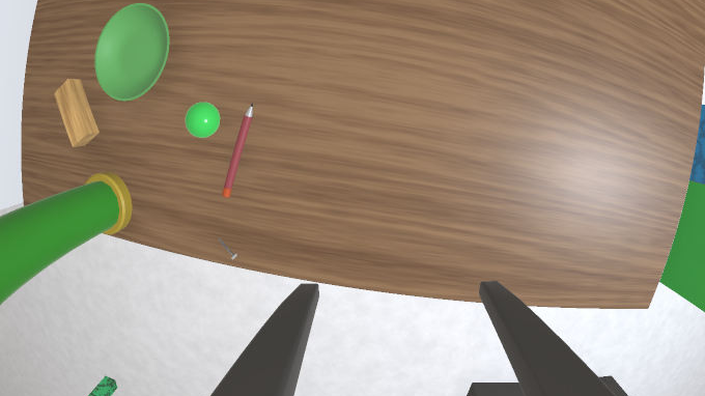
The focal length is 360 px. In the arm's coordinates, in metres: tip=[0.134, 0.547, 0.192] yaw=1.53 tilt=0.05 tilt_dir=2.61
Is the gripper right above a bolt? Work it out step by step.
Bolt: pixel (228, 250)
Going straight down, the gripper lands at: (379, 176)
Offset right in the picture ≈ -0.194 m
Offset up in the picture ≈ -0.094 m
Picture right, in the arm's axes = (cos(yaw), sin(yaw)) = (cos(1.53), sin(1.53)) = (0.041, 0.999)
Picture up, in the arm's axes = (-sin(yaw), cos(yaw)) = (-0.999, 0.041)
Move = offset right × picture right + offset up × picture up = -0.194 × (0.041, 0.999) + (-0.094) × (-0.999, 0.041) = (0.086, -0.198) m
Target = tip + move = (0.134, 0.547) + (0.086, -0.198) = (0.220, 0.349) m
Distance to move = √(0.086² + (-0.198)²) = 0.216 m
Lined up (within 0.02 m)? 0.216 ≥ 0.02, so no
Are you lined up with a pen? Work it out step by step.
Pen: pixel (237, 152)
Going straight down, the gripper lands at: (379, 176)
Offset right in the picture ≈ -0.168 m
Offset up in the picture ≈ 0.032 m
Picture right, in the arm's axes = (cos(yaw), sin(yaw)) = (cos(1.53), sin(1.53)) = (0.041, 0.999)
Picture up, in the arm's axes = (-sin(yaw), cos(yaw)) = (-0.999, 0.041)
Move = offset right × picture right + offset up × picture up = -0.168 × (0.041, 0.999) + 0.032 × (-0.999, 0.041) = (-0.039, -0.167) m
Target = tip + move = (0.134, 0.547) + (-0.039, -0.167) = (0.095, 0.380) m
Distance to move = √((-0.039)² + (-0.167)²) = 0.171 m
Lined up (within 0.02 m)? 0.171 ≥ 0.02, so no
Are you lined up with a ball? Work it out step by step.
Ball: pixel (202, 119)
Going straight down, the gripper lands at: (379, 176)
Offset right in the picture ≈ -0.199 m
Offset up in the picture ≈ 0.074 m
Picture right, in the arm's axes = (cos(yaw), sin(yaw)) = (cos(1.53), sin(1.53)) = (0.041, 0.999)
Picture up, in the arm's axes = (-sin(yaw), cos(yaw)) = (-0.999, 0.041)
Move = offset right × picture right + offset up × picture up = -0.199 × (0.041, 0.999) + 0.074 × (-0.999, 0.041) = (-0.082, -0.196) m
Target = tip + move = (0.134, 0.547) + (-0.082, -0.196) = (0.052, 0.351) m
Distance to move = √((-0.082)² + (-0.196)²) = 0.212 m
Lined up (within 0.02 m)? 0.212 ≥ 0.02, so no
